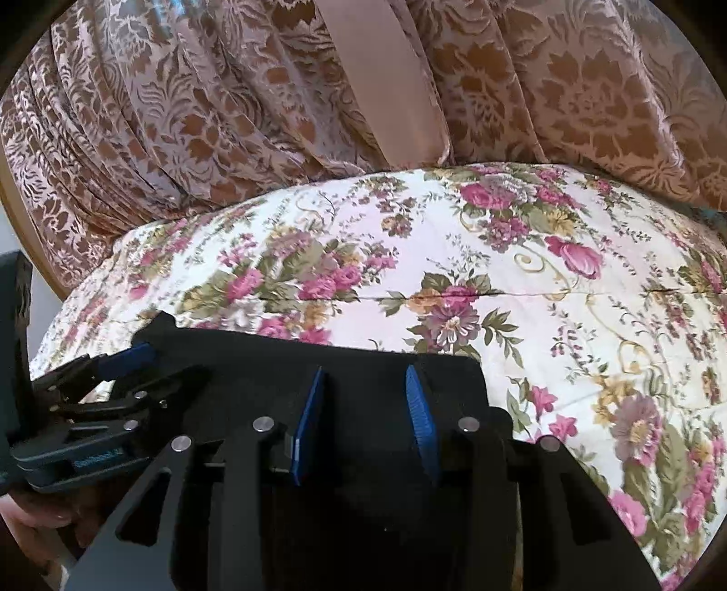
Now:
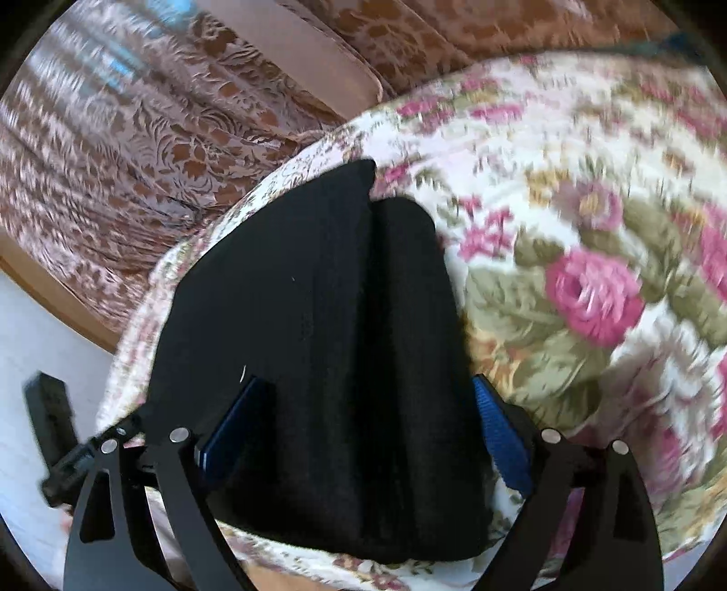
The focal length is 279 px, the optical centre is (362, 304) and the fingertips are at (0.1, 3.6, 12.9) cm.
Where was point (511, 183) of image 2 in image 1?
[585, 385]
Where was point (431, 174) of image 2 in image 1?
[504, 329]
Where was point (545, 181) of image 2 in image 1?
[614, 392]
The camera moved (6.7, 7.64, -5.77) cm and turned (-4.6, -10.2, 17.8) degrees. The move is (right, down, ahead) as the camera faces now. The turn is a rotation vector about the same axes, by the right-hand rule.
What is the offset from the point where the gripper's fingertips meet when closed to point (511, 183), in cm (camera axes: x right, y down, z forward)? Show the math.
Match in image 1: (585, 385)
Lens distortion: too large to triangulate
Depth by eye ~ 16.3 cm
Right of the camera ~ 10.6 cm
Down from the camera ~ -8.5 cm
Offset = (right, down, depth) - fingertips = (10.6, -8.5, 16.3) - (0.1, 3.6, 12.9) = (10.5, -12.1, 3.4) cm
Between the fingers? no
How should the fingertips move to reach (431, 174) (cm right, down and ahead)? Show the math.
Match in image 1: (504, 329)
Lens distortion: large, but it mostly cancels out here
Without the rotation = (504, 329) rotated by (4.6, 10.2, -17.8) degrees = (571, 250)
Disparity in x = 571 - 431 = 140 px
Pixels from centre = 571 - 362 = 209 px
Depth = (focal length * move right - pixels from centre * move ahead) / disparity = (279 * 6.7 - 209 * (-5.77)) / 140 = (1869.3 - (-1205.93)) / 140 = 3075.23 / 140 = 22.0 cm
Right of the camera ~ 6.1 cm
Down from the camera ~ -11.4 cm
Offset = (right, down, depth) - fingertips = (6.1, -11.4, 22.0) - (0.1, 3.6, 12.9) = (6.0, -15.0, 9.1) cm
Between the fingers? no
